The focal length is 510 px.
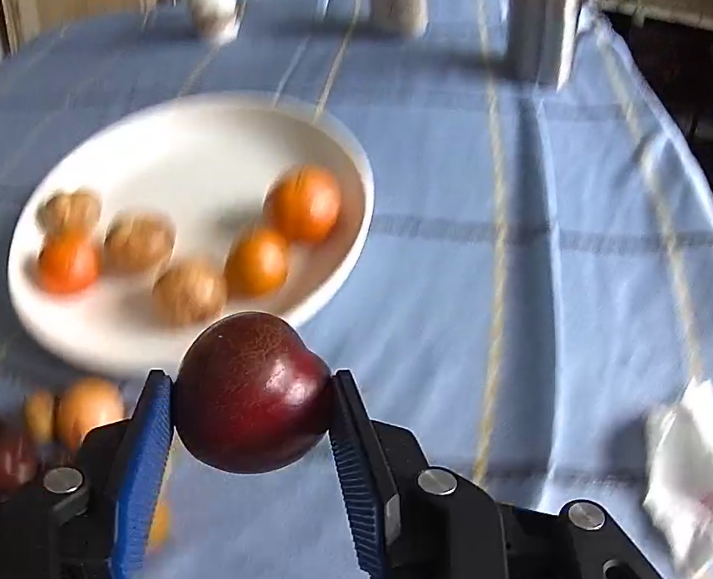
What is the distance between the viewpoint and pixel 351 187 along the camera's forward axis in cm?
33.3

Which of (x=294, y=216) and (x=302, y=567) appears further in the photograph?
(x=294, y=216)

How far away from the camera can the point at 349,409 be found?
0.341 ft

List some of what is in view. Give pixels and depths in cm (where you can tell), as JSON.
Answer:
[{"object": "crumpled white tissue", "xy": [706, 486]}, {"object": "plate", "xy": [199, 138], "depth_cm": 39.9}, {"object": "dark red plum", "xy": [253, 390], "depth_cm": 11.0}]

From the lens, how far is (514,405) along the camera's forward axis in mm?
261

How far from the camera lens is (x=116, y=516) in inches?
2.57

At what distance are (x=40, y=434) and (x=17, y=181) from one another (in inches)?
11.83

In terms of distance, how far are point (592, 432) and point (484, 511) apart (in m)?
0.21

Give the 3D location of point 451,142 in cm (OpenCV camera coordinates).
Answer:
(8.1, -11.8, 40.4)

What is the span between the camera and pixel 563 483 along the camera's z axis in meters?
0.23

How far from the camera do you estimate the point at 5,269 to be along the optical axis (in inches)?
13.41

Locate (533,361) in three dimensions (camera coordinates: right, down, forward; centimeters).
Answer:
(10.0, 4.1, 27.4)

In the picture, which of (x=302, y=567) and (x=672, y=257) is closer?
(x=302, y=567)

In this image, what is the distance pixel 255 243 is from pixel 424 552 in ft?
0.77

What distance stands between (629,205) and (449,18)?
1.143 feet

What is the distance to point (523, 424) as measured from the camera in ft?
0.83

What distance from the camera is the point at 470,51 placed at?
1.645ft

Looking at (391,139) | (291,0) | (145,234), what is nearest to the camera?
(145,234)
